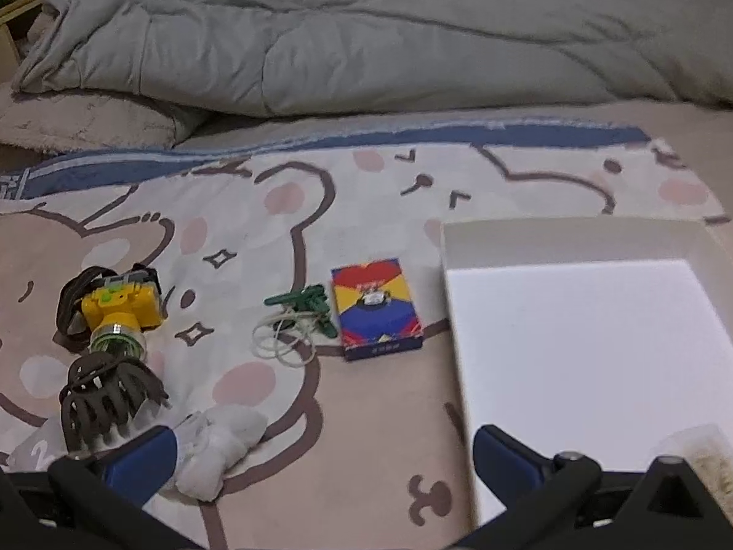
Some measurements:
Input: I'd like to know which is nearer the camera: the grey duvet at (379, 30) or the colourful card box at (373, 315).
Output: The colourful card box is closer to the camera.
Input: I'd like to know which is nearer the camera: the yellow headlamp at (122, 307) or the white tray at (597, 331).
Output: The white tray is closer to the camera.
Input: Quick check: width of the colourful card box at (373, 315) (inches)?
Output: That'd be about 2.4 in.
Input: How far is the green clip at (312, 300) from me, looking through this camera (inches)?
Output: Depth: 14.6 in.
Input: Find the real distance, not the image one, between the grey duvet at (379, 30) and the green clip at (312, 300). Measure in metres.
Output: 0.487 m or so.
